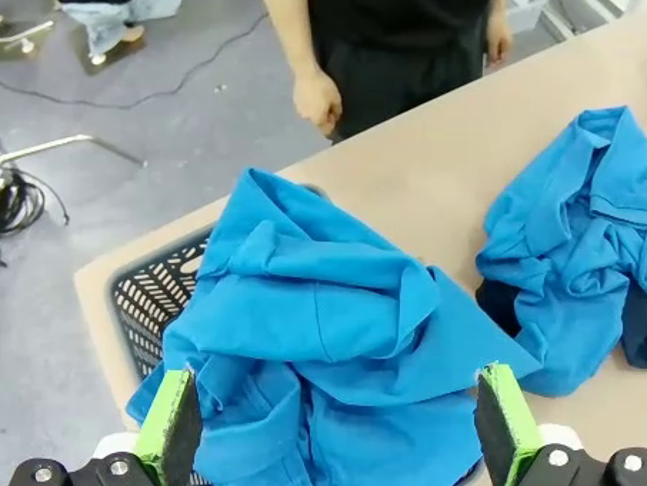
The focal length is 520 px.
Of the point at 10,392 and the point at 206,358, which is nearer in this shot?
the point at 206,358

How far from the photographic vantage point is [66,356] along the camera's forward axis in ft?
4.641

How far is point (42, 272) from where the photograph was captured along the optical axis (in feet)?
5.053

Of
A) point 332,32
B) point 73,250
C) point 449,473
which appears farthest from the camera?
point 73,250

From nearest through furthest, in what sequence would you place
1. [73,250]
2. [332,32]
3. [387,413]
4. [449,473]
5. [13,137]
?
[449,473] → [387,413] → [332,32] → [73,250] → [13,137]

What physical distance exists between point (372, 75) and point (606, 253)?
1.546 feet

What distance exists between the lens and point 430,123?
661 mm

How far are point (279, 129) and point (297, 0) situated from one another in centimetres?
102.6

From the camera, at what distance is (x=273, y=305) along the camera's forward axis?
363 mm

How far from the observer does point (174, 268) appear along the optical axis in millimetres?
484

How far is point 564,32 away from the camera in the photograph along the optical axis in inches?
76.96

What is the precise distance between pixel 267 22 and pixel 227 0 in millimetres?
257

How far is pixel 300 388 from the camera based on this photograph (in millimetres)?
377

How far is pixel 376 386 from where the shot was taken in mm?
363

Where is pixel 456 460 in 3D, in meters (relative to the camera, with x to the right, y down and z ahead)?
(0.100, 0.166, 0.362)

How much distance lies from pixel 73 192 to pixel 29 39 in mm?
1027

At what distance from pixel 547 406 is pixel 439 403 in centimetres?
20.1

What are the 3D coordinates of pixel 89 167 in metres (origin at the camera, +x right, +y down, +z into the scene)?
(-0.837, -0.259, 1.712)

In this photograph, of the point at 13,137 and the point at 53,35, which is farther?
the point at 53,35

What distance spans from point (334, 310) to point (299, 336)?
0.030 metres

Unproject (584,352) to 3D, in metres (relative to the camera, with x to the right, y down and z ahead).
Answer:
(0.266, 0.115, 0.477)

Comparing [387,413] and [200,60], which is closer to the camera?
[387,413]

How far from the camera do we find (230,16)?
2020 mm
